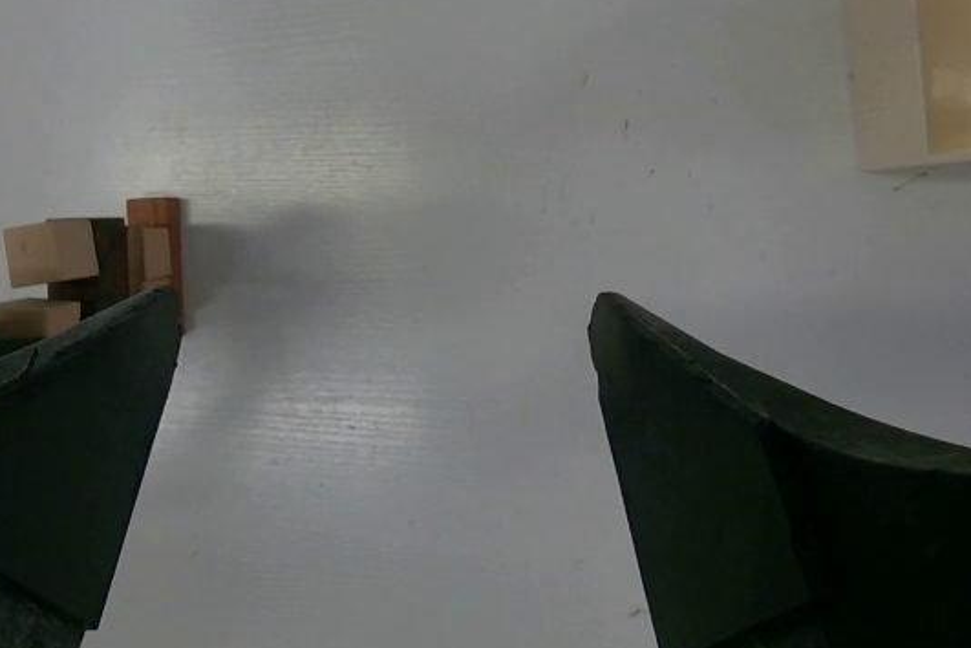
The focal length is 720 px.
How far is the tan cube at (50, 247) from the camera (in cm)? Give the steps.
Real size ≈ 2.8 cm
Endpoints: (47, 222), (55, 280)
Size in the image = √((55 − 47)² + (280 − 222)²) = 59 px
Depth = focal length × real size / size in the image = 720 × 2.8 / 59 = 34.2 cm
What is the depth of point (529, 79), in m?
0.42
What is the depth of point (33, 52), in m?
0.48
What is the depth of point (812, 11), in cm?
39.1
